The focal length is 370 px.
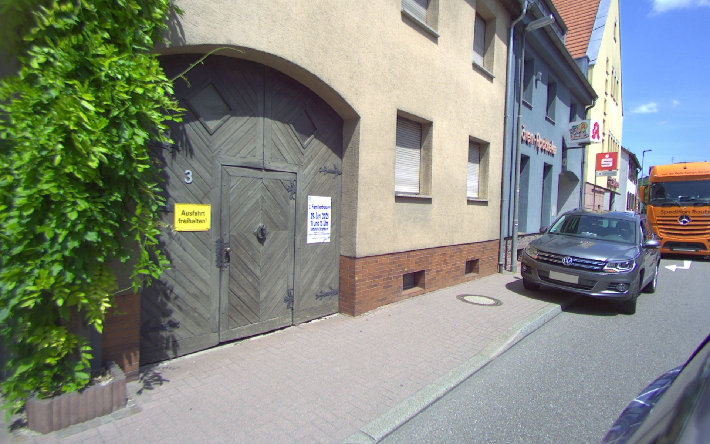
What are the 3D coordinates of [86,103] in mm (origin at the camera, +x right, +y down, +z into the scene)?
(-1680, -700, 2337)

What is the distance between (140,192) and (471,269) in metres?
6.84

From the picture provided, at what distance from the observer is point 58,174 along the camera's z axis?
7.56 ft

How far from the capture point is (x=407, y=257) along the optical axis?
19.4 ft

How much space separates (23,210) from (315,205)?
307 centimetres

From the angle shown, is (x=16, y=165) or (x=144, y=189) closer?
(x=16, y=165)

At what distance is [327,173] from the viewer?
4934 mm

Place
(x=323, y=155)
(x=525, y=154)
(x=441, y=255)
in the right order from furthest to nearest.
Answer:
(x=525, y=154) → (x=441, y=255) → (x=323, y=155)

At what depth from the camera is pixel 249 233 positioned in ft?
13.4

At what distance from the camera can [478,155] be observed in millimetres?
8292

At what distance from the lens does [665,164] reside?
50.0 ft

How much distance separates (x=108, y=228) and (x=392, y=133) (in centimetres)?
397

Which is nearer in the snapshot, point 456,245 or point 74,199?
point 74,199

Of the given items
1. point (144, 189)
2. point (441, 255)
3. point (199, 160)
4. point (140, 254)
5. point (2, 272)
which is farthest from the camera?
point (441, 255)

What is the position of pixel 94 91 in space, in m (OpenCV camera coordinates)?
(-1.64, -0.78, 2.36)

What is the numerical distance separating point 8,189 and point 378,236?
3995 mm

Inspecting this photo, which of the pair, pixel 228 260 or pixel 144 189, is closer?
pixel 144 189

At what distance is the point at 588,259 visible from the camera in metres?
5.98

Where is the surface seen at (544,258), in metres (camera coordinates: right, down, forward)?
(3.44, 0.70, 6.49)

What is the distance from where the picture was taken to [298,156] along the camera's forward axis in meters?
4.57

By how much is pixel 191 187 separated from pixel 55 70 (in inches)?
59.6

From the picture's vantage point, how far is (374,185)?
5.20 m

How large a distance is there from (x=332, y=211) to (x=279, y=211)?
3.00 feet
